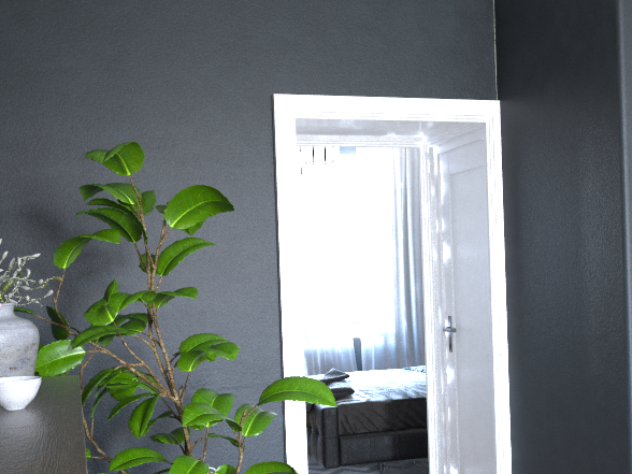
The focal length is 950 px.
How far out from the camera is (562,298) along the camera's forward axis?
4.12m

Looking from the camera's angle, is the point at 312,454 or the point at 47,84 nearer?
the point at 47,84

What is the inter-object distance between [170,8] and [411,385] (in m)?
3.52

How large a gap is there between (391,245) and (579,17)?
5543mm

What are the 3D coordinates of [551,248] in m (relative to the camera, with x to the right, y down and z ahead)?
(1.06, 0.05, 4.20)

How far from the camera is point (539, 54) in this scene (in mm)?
4301

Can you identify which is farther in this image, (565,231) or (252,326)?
(252,326)

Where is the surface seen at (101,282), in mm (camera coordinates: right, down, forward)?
(-928, 200, 4254)

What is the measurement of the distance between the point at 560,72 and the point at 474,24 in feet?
2.51

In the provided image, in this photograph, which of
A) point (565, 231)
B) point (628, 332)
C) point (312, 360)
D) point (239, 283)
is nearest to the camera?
point (628, 332)

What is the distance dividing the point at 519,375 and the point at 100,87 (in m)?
2.34

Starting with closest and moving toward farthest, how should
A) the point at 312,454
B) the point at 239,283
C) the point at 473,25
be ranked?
the point at 239,283 → the point at 473,25 → the point at 312,454

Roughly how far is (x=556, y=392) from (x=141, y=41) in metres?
2.42

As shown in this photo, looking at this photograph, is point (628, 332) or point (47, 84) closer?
point (628, 332)

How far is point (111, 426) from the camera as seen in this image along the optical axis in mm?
4238

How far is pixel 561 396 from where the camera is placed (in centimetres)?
414

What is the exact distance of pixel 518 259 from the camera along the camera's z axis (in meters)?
4.54

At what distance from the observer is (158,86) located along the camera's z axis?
4353 millimetres

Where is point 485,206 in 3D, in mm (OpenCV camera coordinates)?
(888, -159, 4958)

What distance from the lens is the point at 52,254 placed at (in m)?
4.21

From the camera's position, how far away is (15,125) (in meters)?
4.20

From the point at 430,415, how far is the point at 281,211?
1.85 m

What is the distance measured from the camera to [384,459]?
6330 millimetres
